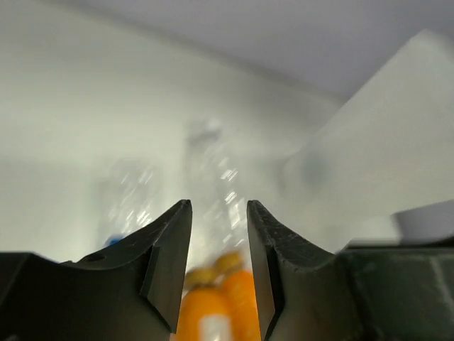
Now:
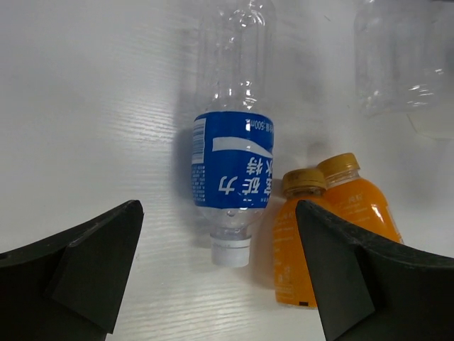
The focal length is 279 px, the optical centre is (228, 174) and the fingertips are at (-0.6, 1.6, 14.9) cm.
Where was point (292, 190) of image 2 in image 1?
[191, 285]
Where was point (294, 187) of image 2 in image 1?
[189, 283]
